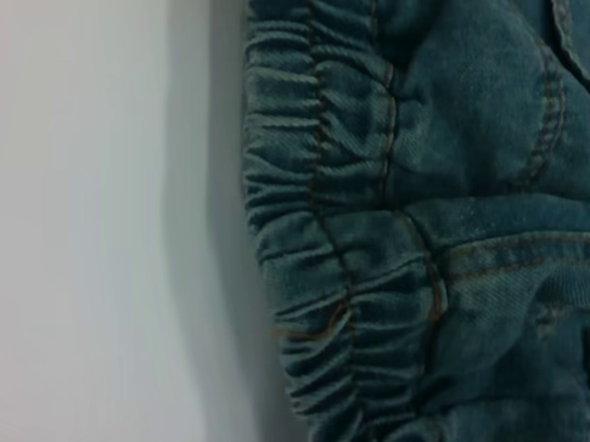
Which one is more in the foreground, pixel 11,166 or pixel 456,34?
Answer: pixel 11,166
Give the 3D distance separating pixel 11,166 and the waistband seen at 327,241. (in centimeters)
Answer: 7.6 centimetres
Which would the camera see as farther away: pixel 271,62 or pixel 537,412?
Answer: pixel 537,412
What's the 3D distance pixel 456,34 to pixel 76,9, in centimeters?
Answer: 10.2 centimetres
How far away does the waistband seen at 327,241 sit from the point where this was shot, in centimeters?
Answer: 18.7 centimetres
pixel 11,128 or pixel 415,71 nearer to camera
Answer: pixel 11,128
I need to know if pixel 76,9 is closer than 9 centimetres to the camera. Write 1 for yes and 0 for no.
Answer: 0
